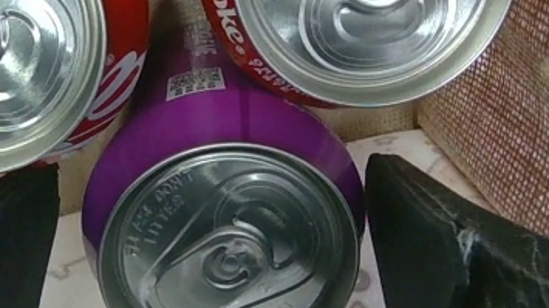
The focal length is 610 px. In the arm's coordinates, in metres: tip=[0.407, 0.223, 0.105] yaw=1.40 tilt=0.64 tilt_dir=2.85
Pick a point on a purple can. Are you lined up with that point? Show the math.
Purple can: at (223, 257)
Where the gripper would land, going straight down: (213, 164)
Error right in the image ≈ 0.000 m
Error up in the image ≈ -0.009 m
Image right, in the arm's axes = (cos(yaw), sin(yaw)) = (cos(1.40), sin(1.40)) = (0.170, 0.985)
Image up, in the arm's axes = (-sin(yaw), cos(yaw)) = (-0.985, 0.170)
Move = error right × image right + error up × image up = 0.000 × (0.170, 0.985) + (-0.009) × (-0.985, 0.170) = (0.009, -0.002) m
New position = tip + move = (0.407, 0.223) + (0.009, -0.002) = (0.416, 0.221) m
Distance to move = √(0.009² + (-0.002)²) = 0.009 m
Lined up (within 0.02 m)? 0.009 < 0.02, so yes
